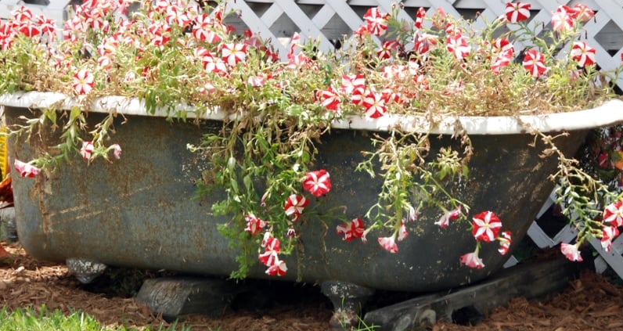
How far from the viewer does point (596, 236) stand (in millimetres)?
5146

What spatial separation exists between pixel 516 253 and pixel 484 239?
2.66m

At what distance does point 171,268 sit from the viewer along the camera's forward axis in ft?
19.6

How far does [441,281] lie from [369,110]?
69 centimetres

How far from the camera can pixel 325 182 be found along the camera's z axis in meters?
4.86

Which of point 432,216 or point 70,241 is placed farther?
point 70,241

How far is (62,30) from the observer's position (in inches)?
249

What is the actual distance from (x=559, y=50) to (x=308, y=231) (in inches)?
65.4

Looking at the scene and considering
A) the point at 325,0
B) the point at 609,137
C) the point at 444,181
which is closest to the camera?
the point at 444,181

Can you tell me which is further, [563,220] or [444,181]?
[563,220]

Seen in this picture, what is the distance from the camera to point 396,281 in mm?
5368

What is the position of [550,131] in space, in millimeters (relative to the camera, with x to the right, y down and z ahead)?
(604, -85, 4997)

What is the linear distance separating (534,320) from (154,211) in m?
1.15

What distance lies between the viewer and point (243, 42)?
602cm

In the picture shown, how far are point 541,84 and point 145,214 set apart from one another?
126 cm

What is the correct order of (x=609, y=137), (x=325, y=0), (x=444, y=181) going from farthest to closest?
(x=325, y=0)
(x=609, y=137)
(x=444, y=181)

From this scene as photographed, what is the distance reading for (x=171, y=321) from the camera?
5.90m

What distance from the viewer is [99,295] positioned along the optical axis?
632 cm

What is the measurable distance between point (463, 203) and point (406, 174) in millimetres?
385

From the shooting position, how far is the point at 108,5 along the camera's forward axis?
254 inches

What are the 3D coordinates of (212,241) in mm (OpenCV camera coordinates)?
(-287, 220, 5733)

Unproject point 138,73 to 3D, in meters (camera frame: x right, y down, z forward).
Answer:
(-0.49, -0.26, 5.59)

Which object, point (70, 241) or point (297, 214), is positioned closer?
point (297, 214)
